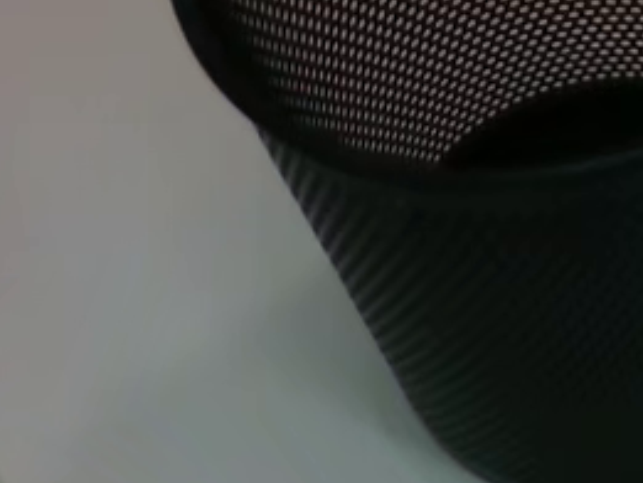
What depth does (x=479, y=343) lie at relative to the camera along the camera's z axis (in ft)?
0.63

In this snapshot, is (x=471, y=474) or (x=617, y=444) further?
(x=471, y=474)

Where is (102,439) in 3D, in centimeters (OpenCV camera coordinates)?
(-3.9, 3.6, 27.4)

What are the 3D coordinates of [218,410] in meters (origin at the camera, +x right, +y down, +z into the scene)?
(-0.019, 0.030, 0.270)

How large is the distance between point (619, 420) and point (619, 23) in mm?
78

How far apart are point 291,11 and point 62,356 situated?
100 mm

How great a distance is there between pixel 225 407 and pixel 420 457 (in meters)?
0.04

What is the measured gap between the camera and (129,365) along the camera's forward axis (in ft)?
0.92

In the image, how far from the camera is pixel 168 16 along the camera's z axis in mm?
321

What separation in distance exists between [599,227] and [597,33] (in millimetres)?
103

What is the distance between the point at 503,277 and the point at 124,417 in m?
0.12

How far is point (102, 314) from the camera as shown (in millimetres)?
287

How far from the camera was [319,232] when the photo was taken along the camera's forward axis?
0.20 metres

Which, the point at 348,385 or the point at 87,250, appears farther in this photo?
the point at 87,250

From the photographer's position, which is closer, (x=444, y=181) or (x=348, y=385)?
(x=444, y=181)

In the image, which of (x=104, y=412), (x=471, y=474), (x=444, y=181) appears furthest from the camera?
(x=104, y=412)

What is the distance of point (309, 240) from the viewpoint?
283mm

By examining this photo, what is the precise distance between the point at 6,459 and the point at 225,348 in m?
0.04

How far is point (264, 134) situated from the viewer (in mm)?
171

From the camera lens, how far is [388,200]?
6.42 inches

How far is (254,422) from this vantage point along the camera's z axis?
0.874ft

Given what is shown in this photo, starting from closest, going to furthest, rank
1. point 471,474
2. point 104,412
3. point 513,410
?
point 513,410
point 471,474
point 104,412

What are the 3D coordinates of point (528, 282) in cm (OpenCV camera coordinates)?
(2.4, 0.5, 17.4)
